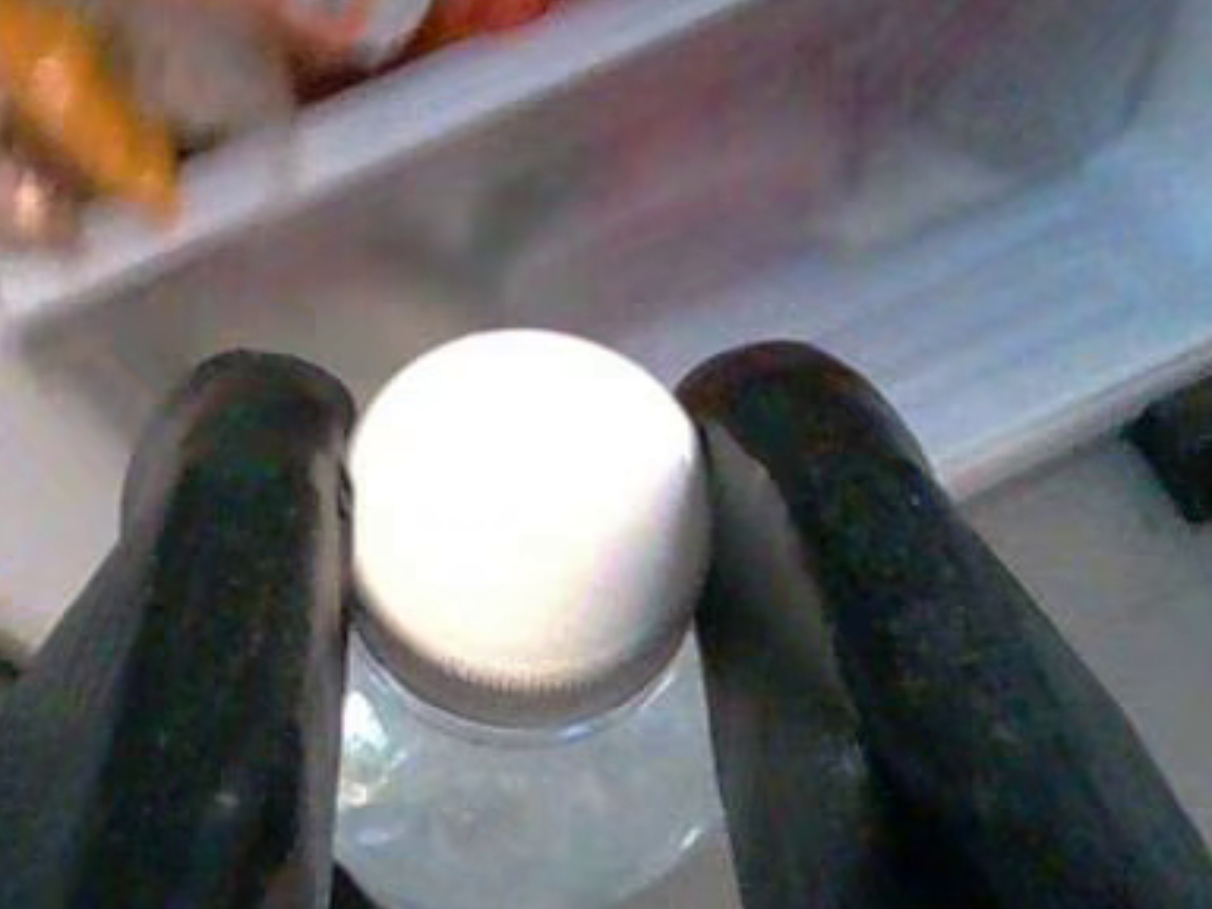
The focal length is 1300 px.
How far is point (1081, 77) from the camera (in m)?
0.623
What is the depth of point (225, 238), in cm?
47.7
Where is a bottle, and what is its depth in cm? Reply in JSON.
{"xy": [519, 828], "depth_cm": 11.8}
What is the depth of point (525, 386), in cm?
9.2
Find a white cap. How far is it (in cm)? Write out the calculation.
Location: (531, 519)
Edge pixels: (530, 332), (530, 724)
Size in pixels = 724 − 332 = 392 px
Actual size ≈ 2.7 cm
Distance from the camera = focal length × actual size / size in pixels = 1300 × 2.7 / 392 = 9.0 cm
